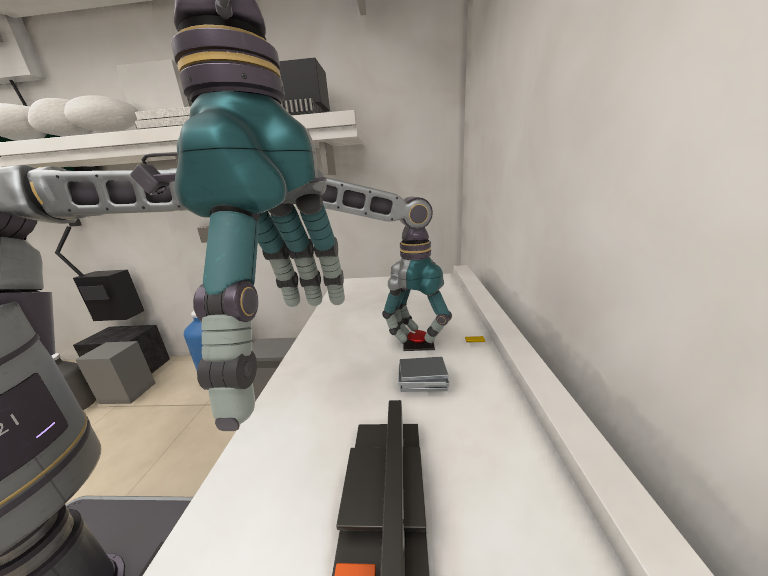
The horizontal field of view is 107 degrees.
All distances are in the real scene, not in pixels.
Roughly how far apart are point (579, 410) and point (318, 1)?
83.19 inches

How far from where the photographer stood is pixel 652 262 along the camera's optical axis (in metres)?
0.450

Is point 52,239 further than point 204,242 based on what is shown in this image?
Yes

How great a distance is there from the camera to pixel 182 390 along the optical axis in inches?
76.50

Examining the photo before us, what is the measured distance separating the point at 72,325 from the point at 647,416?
3.499m

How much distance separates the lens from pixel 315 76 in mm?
1351

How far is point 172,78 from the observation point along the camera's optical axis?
5.192 ft

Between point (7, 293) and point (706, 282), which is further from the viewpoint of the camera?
point (7, 293)

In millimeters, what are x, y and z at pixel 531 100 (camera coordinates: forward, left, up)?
(826, -430, 547)

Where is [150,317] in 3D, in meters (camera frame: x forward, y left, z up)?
(2.242, 1.849, -0.234)

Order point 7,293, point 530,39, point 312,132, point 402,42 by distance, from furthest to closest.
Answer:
1. point 402,42
2. point 312,132
3. point 530,39
4. point 7,293

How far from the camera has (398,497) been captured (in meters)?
0.378

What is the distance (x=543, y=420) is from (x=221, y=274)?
602 mm

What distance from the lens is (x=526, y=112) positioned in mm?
861

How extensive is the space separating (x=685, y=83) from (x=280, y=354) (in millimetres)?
1799

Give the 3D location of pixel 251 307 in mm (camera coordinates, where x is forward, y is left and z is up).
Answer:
(228, 107, -16)

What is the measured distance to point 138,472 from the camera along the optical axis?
4.539 feet

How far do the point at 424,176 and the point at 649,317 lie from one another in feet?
4.984

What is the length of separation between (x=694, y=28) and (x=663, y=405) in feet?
1.736

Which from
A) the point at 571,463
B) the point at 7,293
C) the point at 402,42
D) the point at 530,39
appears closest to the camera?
the point at 571,463

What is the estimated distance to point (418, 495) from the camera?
406mm

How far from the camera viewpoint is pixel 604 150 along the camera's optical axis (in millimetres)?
543

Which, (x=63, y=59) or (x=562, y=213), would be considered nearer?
(x=562, y=213)
